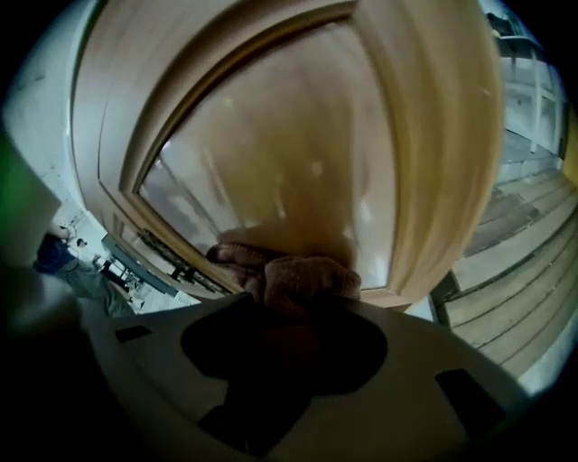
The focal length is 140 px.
Which is closest to the camera between point 229,288 and point 322,227? Tell me briefly.
Answer: Point 322,227, it seems.
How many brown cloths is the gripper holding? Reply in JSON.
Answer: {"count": 1}
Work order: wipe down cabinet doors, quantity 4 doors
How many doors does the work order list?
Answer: 4 doors
Quick one: depth of point 193,254? Tell me briefly.
Answer: Approximately 0.124 m.
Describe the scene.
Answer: A gripper holds a brown cloth against a glossy wooden panel with a raised frame. Wooden planks or steps are visible on the right, and a cluttered, bright area can be seen on the left. The wide-angle view is dark around the edges.
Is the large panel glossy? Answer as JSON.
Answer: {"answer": "yes"}
Depth check: which is nearer the camera, point 320,207 or point 315,266? Answer in a sentence.
Answer: Point 320,207 is closer.
Which is farther out, the brown cloth at pixel 303,275 or point 400,231? Answer in a sentence.
Answer: The brown cloth at pixel 303,275 is farther.
